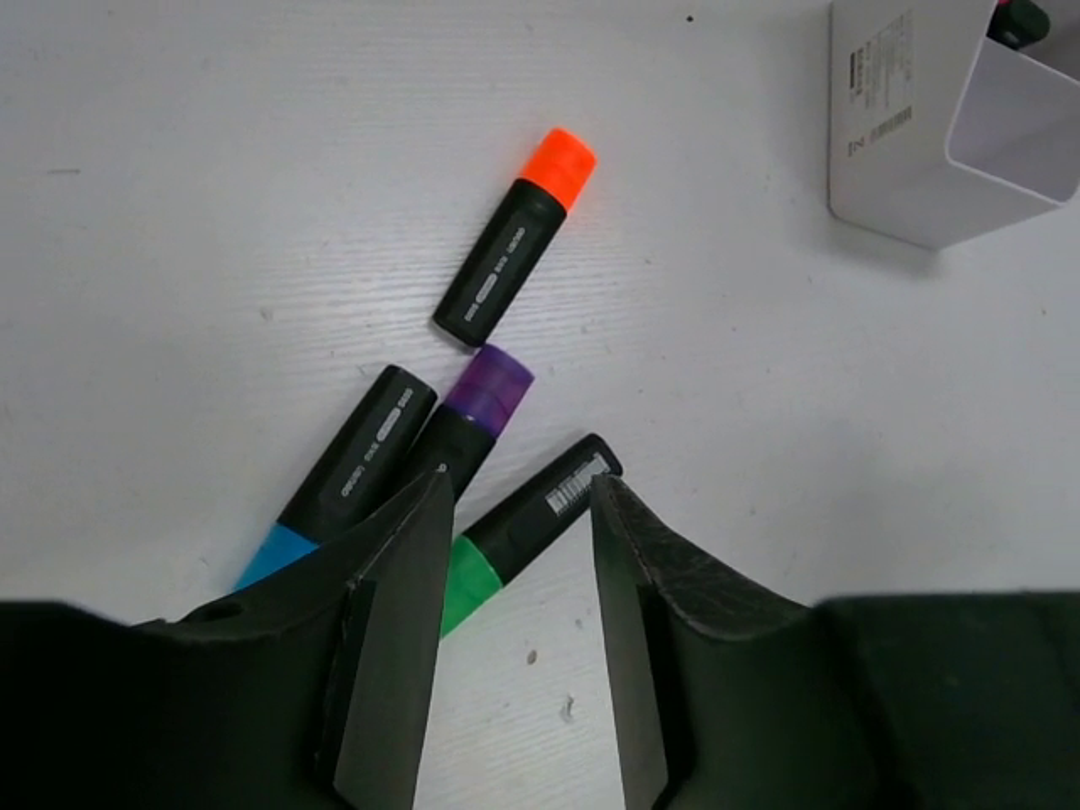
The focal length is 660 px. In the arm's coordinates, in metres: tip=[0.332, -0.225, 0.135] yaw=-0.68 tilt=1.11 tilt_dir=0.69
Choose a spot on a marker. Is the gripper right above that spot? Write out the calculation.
Marker: pixel (512, 535)
Going straight down, the gripper lands at: (417, 507)
Offset right in the image ~ 0.034 m
Offset up in the image ~ -0.011 m
Image right, in the arm's axes = (cos(yaw), sin(yaw)) = (cos(-0.68), sin(-0.68)) = (0.778, -0.629)
Image up, in the arm's axes = (-sin(yaw), cos(yaw)) = (0.629, 0.778)
Move = offset right * image right + offset up * image up = 0.034 * (0.778, -0.629) + (-0.011) * (0.629, 0.778) = (0.020, -0.030) m
New position = tip + move = (0.332, -0.225) + (0.020, -0.030) = (0.352, -0.255) m
Length of the move = sqrt(0.020**2 + (-0.030)**2) = 0.036 m
Lined up (within 0.02 m)? 0.036 >= 0.02, so no
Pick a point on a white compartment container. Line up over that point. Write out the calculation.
White compartment container: pixel (920, 184)
Going straight down, the gripper lands at: (417, 507)
Offset right in the image ~ 0.229 m
Offset up in the image ~ 0.156 m
Image right, in the arm's axes = (cos(yaw), sin(yaw)) = (cos(-0.68), sin(-0.68)) = (0.778, -0.629)
Image up, in the arm's axes = (-sin(yaw), cos(yaw)) = (0.629, 0.778)
Move = offset right * image right + offset up * image up = 0.229 * (0.778, -0.629) + 0.156 * (0.629, 0.778) = (0.276, -0.023) m
New position = tip + move = (0.332, -0.225) + (0.276, -0.023) = (0.608, -0.248) m
Length of the move = sqrt(0.276**2 + (-0.023)**2) = 0.277 m
Lined up before the move (within 0.02 m)? 0.277 >= 0.02, so no
